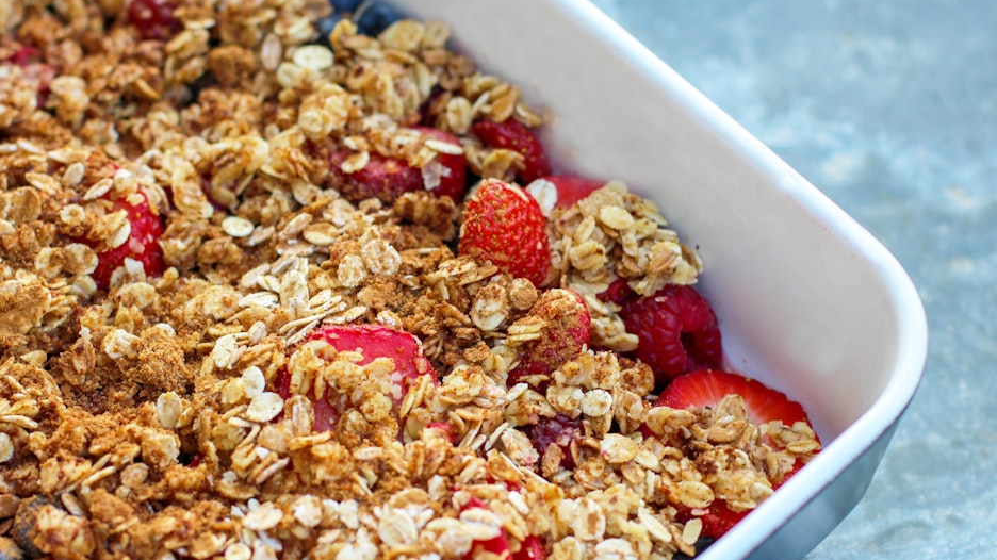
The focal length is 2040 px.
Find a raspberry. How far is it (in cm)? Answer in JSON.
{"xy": [674, 330], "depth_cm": 39.4}
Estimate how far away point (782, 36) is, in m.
0.523
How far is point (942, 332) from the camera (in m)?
0.464
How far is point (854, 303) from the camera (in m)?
0.376
